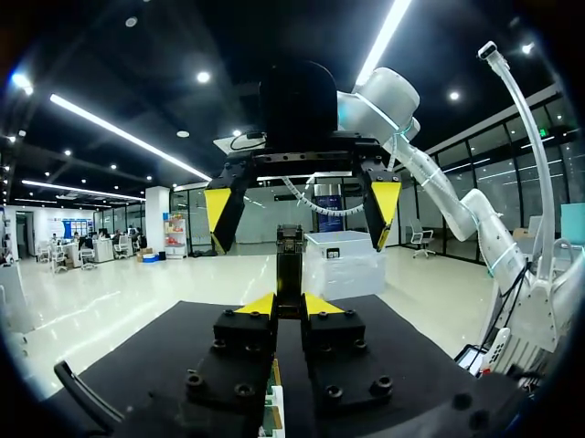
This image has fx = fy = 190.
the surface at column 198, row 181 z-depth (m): 5.66
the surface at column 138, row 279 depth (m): 2.82
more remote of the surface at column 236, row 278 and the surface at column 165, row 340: surface at column 236, row 278
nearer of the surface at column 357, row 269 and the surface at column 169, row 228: surface at column 357, row 269
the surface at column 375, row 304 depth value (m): 0.53
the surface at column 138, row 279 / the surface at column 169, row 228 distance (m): 2.56
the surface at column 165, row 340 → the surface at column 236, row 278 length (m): 3.26
